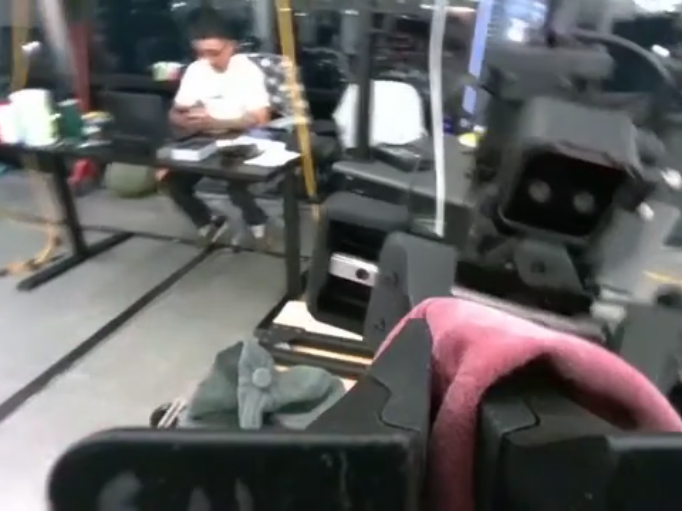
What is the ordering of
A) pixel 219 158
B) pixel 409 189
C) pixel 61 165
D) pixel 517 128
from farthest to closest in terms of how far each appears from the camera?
1. pixel 61 165
2. pixel 219 158
3. pixel 409 189
4. pixel 517 128

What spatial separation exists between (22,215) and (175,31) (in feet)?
5.95

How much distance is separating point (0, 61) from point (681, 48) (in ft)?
17.12

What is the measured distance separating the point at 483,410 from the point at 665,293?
0.583ft

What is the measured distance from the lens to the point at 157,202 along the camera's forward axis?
4082 mm

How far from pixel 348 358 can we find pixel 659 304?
576 millimetres

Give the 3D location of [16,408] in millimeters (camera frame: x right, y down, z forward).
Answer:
(-1259, 597, 1915)

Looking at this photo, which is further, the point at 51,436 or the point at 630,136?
the point at 51,436

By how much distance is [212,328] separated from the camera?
2.41 meters

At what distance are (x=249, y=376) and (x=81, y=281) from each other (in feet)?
9.33

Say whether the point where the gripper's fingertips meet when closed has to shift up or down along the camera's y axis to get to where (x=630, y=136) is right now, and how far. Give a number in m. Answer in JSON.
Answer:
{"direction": "up", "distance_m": 0.072}

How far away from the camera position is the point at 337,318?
229 millimetres

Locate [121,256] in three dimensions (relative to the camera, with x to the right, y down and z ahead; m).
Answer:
(-1.427, 0.006, 3.164)

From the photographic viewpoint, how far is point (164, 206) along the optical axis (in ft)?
13.04

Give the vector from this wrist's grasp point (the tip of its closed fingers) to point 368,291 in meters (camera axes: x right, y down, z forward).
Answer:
(-0.008, -0.002, 0.118)

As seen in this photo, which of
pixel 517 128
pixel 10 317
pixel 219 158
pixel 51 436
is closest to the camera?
pixel 517 128

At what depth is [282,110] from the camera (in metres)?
2.92

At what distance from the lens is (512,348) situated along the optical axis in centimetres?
6.8

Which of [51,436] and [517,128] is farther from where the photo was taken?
[51,436]

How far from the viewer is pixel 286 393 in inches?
15.88

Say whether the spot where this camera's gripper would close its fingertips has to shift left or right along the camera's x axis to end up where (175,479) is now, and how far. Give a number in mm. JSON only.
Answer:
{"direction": "left", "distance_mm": 34}

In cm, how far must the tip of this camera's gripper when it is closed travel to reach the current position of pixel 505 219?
12.3

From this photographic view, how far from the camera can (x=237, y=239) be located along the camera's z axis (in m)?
3.15

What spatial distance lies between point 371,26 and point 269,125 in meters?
1.66

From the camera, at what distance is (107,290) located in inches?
108.61

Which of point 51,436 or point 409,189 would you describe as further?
point 51,436

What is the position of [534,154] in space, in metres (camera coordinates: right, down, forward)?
(0.082, -0.043, 0.186)
